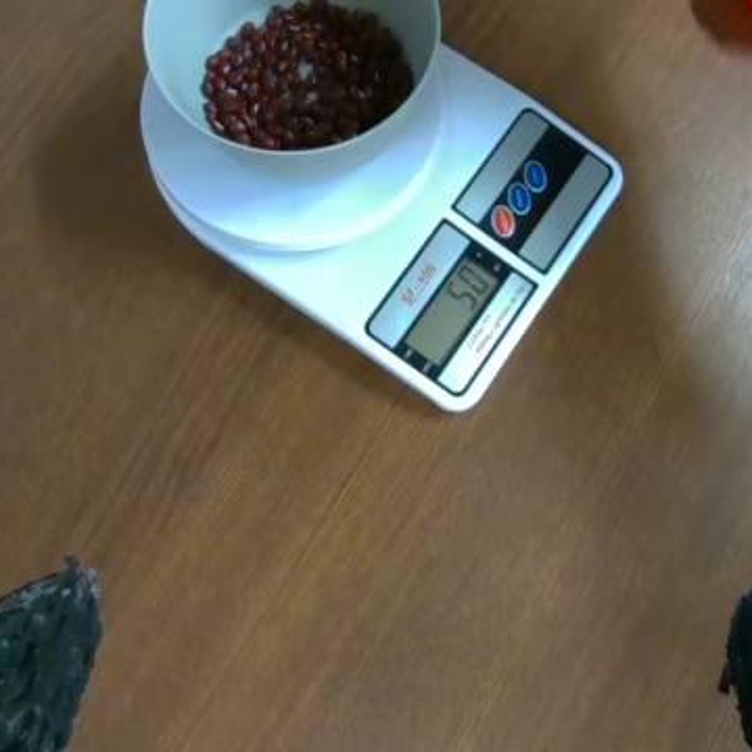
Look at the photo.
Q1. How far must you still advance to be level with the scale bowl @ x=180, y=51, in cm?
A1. About 25.4 cm, forward only.

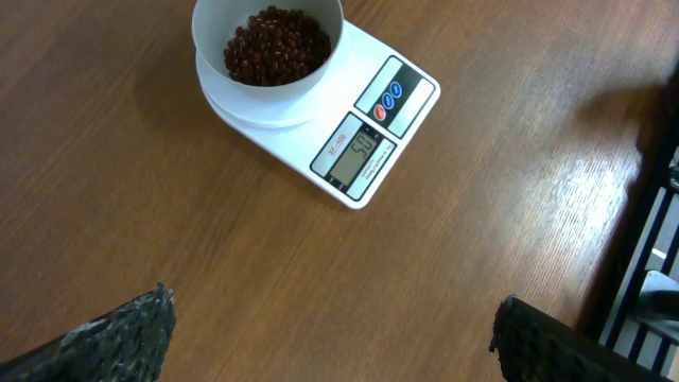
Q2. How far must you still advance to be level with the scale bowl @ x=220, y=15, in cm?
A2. About 26.3 cm, forward only.

